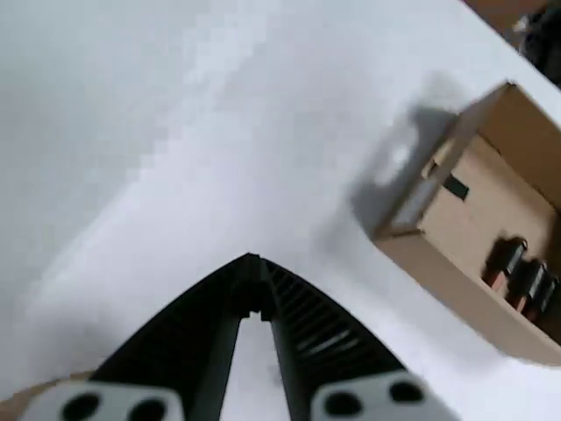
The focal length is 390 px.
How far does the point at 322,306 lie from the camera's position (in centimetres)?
10.7

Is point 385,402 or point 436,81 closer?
point 385,402

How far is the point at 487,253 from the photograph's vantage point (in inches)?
14.85

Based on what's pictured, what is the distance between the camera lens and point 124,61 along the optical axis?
1.002 feet

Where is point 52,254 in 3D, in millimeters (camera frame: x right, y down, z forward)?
(-149, 29, 258)

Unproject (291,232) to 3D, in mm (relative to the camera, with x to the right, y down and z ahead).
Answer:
(8, 18, 318)

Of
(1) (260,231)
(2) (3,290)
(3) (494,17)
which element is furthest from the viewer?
(3) (494,17)

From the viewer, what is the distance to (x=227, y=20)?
34.6 centimetres

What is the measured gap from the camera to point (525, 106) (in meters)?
0.355

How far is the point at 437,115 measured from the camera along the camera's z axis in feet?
1.311

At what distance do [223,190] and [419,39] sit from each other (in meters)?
0.274

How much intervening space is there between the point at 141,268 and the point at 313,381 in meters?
0.220

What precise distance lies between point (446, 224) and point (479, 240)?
0.040m

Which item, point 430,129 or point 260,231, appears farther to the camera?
point 430,129

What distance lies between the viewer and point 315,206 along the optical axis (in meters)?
0.330

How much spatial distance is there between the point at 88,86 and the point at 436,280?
30.7 cm

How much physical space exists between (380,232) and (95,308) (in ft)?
0.733

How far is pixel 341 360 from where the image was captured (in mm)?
86

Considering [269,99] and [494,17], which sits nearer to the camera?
[269,99]

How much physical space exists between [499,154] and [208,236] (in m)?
0.308

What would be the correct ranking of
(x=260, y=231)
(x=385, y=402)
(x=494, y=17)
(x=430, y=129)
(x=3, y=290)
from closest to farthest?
(x=385, y=402), (x=3, y=290), (x=260, y=231), (x=430, y=129), (x=494, y=17)

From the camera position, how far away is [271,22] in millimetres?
361

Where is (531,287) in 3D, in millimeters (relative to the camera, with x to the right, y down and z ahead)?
(229, 70, 363)
